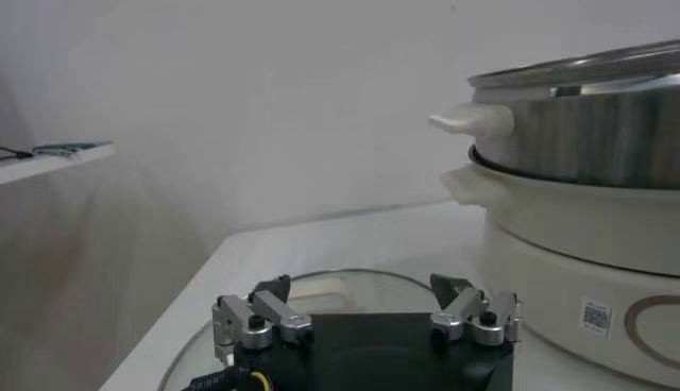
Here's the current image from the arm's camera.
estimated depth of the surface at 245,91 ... 25 inches.
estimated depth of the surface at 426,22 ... 23 inches.
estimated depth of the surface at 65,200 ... 28 inches.
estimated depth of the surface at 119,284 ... 31 inches.
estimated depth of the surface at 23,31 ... 25 inches.
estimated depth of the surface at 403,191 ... 26 inches.
